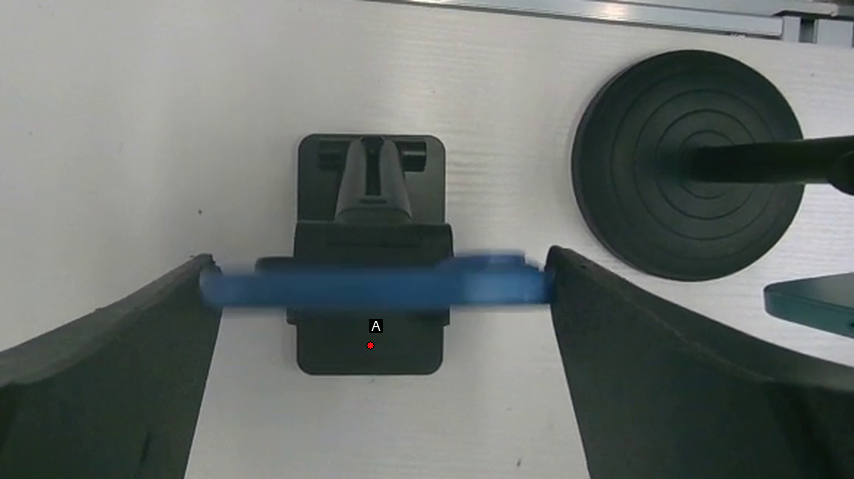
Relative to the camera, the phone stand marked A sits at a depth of 27.4 cm.
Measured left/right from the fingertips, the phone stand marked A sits 0.8 cm left.
